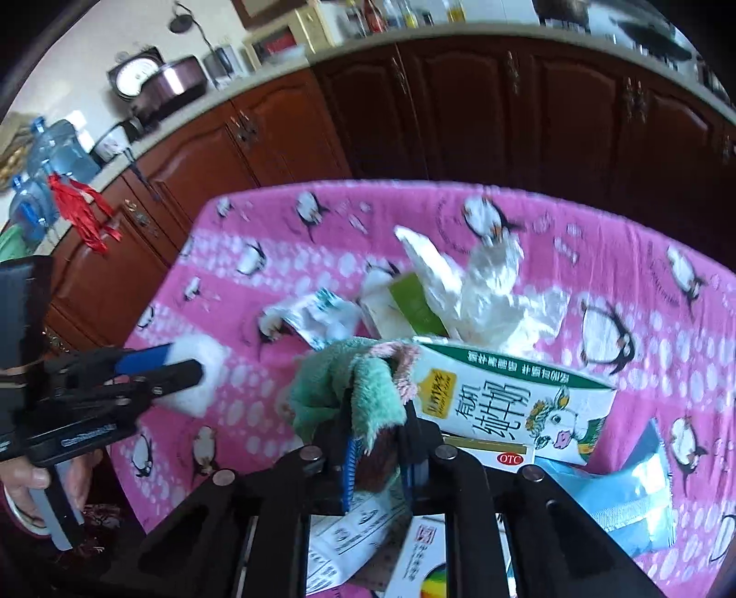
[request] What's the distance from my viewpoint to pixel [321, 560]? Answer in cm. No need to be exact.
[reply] 10 cm.
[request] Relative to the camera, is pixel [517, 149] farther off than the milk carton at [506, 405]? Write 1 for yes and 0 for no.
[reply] 1
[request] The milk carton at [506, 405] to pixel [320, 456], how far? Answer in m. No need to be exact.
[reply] 0.10 m.
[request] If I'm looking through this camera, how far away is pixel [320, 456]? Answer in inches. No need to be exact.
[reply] 3 in.
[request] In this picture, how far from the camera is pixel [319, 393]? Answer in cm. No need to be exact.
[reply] 14 cm.
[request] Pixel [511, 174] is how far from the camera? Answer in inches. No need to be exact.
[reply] 34 in.
